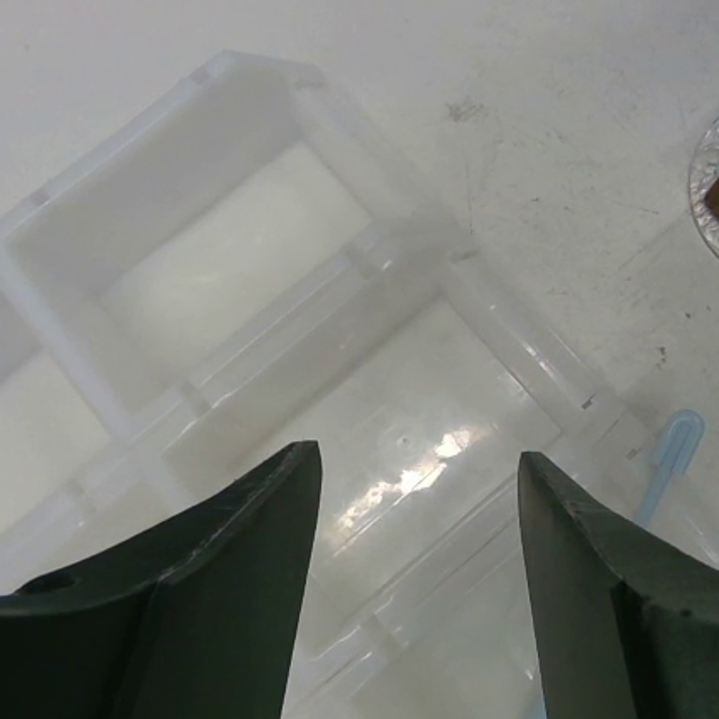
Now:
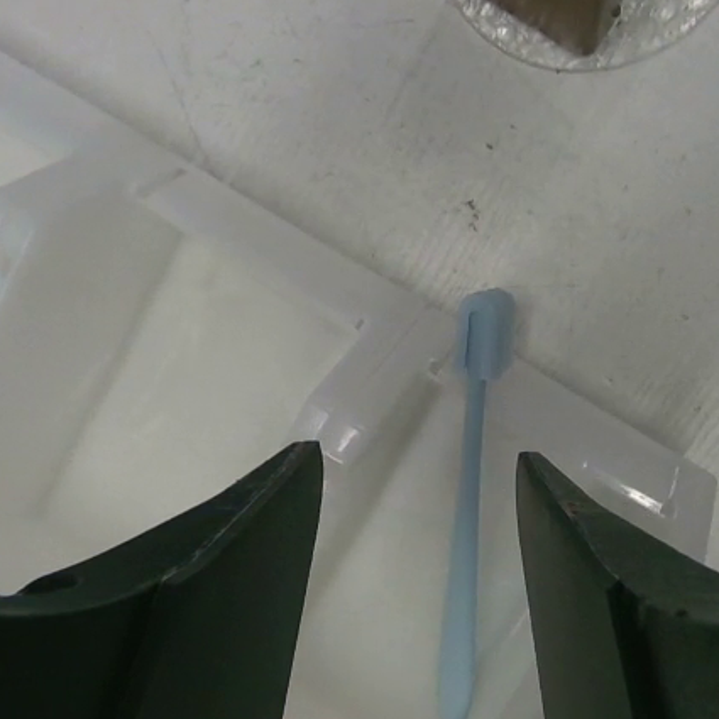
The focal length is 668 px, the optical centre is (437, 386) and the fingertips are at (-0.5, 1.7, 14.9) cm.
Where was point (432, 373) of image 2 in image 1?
[627, 457]
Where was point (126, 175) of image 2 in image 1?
[447, 242]
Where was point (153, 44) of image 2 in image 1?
[463, 160]
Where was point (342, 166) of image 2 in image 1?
[576, 291]
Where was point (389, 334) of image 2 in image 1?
[606, 418]
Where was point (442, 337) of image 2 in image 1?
[636, 435]
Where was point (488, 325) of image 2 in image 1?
[693, 435]
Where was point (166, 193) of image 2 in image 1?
[467, 264]
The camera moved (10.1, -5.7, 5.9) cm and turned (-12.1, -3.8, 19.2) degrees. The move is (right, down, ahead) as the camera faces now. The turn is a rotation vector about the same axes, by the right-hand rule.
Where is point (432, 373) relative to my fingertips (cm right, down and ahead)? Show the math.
Match in image 1: (627, 457)
Lens distortion: small
With the camera's turn undone = (627, 457) rotated by (12.1, 3.8, -19.2) degrees = (667, 242)
Parallax in x = 667 - 432 = 235 px
Pixels from centre = 667 - 437 = 230 px
Depth = (focal length * move right - pixels from centre * move ahead) / parallax = (668 * 10.1 - 230 * 5.9) / 235 = (6746.8 - 1357) / 235 = 5389.8 / 235 = 22.9 cm
Right of the camera = (x - centre x) * depth / focal length = (432 - 437) * 22.9 / 668 = -0.2 cm
Down from the camera = (y - centre y) * depth / focal length = (373 - 386) * 22.9 / 668 = -0.4 cm
From the fingertips = (right, down, depth) - fingertips = (-0.2, -0.4, 22.9) - (-0.5, 1.7, 14.9) = (0.3, -2.1, 8.0) cm
If I closed now, would that point be between the fingertips? no
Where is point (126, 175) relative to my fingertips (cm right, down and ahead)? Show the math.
Match in image 1: (447, 242)
Lens distortion: small
With the camera's turn undone = (447, 242) rotated by (12.1, 3.8, -19.2) degrees = (417, 85)
Parallax in x = 417 - 126 = 291 px
Pixels from centre = 417 - 437 = -20 px
Depth = (focal length * move right - pixels from centre * move ahead) / parallax = (668 * 10.1 - (-20) * 5.9) / 291 = (6746.8 - (-118)) / 291 = 6864.8 / 291 = 23.6 cm
Right of the camera ≈ -11.1 cm
Down from the camera ≈ -7.6 cm
From the fingertips = (right, down, depth) - fingertips = (-11.1, -7.6, 23.6) - (-0.5, 1.7, 14.9) = (-10.6, -9.3, 8.7) cm
If I closed now, would that point be between the fingertips? no
